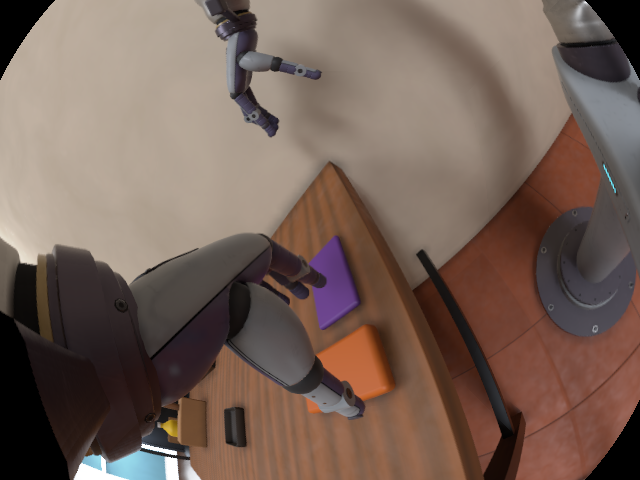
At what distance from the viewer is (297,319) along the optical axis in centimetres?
9.0

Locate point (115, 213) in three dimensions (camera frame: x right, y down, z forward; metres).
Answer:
(-0.740, -0.096, 0.526)

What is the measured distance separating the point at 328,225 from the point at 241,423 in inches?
22.00

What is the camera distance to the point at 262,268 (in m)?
0.11

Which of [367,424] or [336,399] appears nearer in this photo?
[336,399]

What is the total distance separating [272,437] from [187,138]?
738 millimetres

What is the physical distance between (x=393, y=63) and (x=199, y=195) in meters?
0.67

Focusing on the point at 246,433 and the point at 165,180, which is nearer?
the point at 246,433

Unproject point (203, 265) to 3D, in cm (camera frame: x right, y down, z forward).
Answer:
(-4.2, 0.9, 7.0)

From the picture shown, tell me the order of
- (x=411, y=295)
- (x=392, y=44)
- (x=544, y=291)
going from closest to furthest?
(x=411, y=295)
(x=392, y=44)
(x=544, y=291)

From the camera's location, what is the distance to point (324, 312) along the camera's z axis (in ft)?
1.08

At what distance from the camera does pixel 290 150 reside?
1.776ft

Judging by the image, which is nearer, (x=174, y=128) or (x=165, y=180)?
(x=174, y=128)

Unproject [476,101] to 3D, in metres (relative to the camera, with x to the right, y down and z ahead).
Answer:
(0.520, -0.460, 0.477)

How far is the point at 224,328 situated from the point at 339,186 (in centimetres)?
44.2

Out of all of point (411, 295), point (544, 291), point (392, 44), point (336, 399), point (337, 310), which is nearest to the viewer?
point (336, 399)

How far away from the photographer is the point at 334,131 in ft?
1.72

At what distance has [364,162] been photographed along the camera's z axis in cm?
59.7

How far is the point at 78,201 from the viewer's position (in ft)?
1.44

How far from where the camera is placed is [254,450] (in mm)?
322

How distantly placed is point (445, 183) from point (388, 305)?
643 millimetres

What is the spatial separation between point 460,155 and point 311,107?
540 mm

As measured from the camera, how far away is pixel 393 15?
12.16 inches
